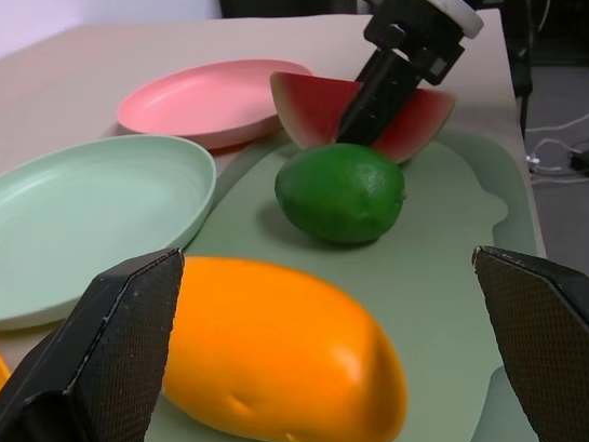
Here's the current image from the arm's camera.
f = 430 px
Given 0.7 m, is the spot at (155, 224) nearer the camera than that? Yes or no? Yes.
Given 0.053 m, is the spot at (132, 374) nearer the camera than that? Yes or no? No.
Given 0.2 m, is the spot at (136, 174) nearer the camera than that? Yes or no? No.
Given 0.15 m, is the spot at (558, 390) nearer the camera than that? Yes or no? Yes.
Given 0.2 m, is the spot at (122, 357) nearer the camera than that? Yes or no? Yes.
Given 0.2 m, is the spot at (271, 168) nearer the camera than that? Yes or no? No.
